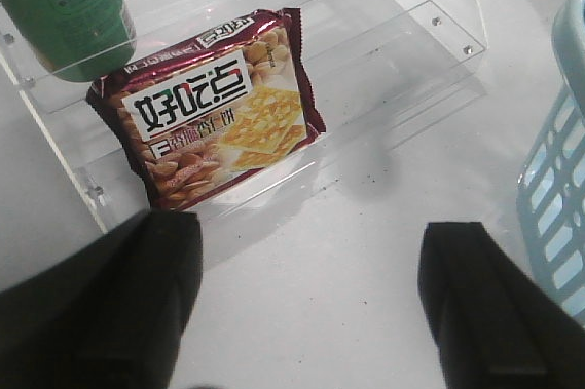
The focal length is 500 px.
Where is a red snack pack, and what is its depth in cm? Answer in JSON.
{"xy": [202, 113], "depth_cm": 33.7}
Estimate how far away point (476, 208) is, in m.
0.406
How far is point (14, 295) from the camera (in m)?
0.077
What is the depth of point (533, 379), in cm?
7.0
